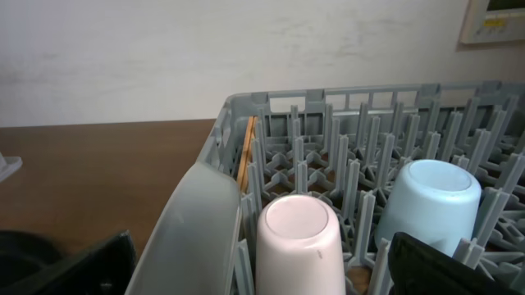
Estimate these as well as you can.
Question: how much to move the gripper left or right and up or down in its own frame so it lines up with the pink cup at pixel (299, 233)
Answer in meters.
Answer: right: 0.026 m, down: 0.056 m

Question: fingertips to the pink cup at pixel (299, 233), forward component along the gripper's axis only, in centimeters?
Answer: 6.6 cm

